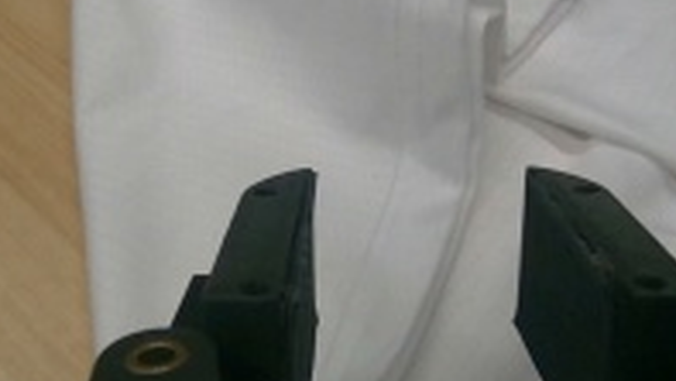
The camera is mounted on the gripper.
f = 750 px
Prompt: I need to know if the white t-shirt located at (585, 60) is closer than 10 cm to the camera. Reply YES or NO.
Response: NO

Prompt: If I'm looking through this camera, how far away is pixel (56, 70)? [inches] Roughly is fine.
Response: Estimated at 8 in.

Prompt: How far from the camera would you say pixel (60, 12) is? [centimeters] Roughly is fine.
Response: That's 21 cm.

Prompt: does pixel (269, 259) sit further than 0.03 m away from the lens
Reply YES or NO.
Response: YES

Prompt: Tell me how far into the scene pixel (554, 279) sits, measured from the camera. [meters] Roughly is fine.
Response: About 0.09 m from the camera.

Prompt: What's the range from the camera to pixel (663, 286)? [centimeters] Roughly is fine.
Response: 7 cm.

